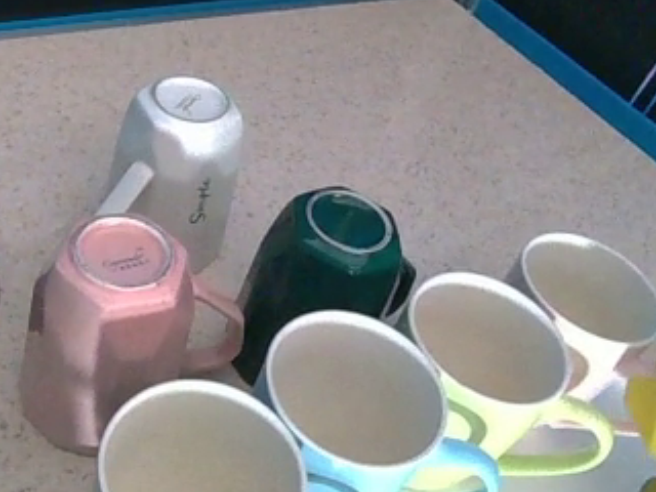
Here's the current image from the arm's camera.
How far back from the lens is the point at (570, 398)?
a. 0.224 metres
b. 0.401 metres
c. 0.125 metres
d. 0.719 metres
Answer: b
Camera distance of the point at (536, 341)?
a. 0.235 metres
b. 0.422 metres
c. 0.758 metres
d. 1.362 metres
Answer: b
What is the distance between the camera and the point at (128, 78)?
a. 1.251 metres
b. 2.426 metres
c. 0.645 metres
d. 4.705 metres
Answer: c
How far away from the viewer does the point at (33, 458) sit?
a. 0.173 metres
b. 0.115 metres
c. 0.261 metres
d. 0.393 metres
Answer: d
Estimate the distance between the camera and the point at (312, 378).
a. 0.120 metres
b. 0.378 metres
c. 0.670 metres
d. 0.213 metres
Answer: b
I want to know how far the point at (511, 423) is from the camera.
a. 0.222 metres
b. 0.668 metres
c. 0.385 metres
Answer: c
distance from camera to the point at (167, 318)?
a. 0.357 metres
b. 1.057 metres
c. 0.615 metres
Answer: a
